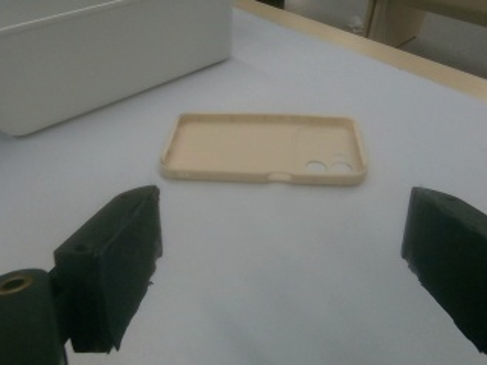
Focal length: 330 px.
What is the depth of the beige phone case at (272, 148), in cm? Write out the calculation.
Physical size ≈ 17.0 cm
Opposite edges: (167, 145), (363, 152)
Apparent size = √((363 − 167)² + (152 − 145)²) = 196 px
Depth = focal length × physical size ÷ apparent size = 330 × 17.0 ÷ 196 = 28.6 cm
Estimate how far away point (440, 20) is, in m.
2.233
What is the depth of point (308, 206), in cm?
24.6
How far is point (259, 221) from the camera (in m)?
0.237
